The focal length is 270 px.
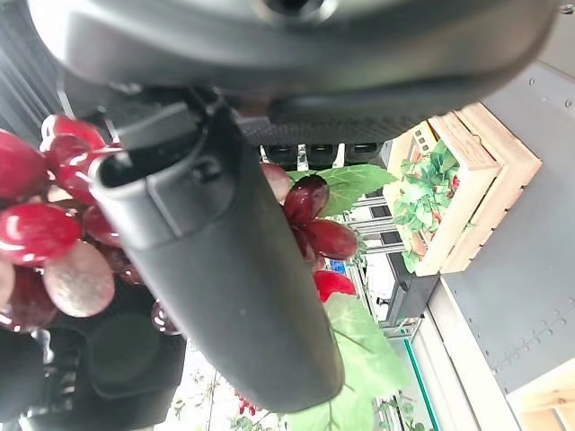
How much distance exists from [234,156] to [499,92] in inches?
27.07

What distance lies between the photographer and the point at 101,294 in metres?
0.10

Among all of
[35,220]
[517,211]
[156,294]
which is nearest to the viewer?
[156,294]

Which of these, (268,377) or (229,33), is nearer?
(229,33)

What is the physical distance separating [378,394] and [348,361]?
21 millimetres

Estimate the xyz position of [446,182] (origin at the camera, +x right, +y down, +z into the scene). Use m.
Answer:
(0.357, -0.091, 0.605)

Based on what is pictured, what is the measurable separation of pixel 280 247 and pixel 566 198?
58.7 centimetres

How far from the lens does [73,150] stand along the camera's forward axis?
97mm

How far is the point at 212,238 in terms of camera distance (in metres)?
0.05

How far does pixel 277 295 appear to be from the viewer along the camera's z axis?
0.07 meters

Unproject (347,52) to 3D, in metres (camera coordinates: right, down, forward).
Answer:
(0.009, -0.026, 0.041)

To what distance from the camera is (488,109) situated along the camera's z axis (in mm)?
571

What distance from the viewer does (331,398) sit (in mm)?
90

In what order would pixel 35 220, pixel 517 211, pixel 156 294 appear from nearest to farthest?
1. pixel 156 294
2. pixel 35 220
3. pixel 517 211

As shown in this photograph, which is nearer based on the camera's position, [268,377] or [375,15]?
[375,15]

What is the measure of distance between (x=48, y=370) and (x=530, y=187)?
2.270 ft

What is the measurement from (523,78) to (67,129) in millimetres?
667

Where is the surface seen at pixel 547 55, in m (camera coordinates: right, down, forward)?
(0.435, -0.281, 0.442)

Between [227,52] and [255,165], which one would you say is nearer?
[227,52]

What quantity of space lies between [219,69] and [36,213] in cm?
8.3

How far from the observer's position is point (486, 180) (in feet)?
1.62

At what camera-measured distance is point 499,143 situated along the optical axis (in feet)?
1.66

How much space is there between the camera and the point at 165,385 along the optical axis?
0.525ft
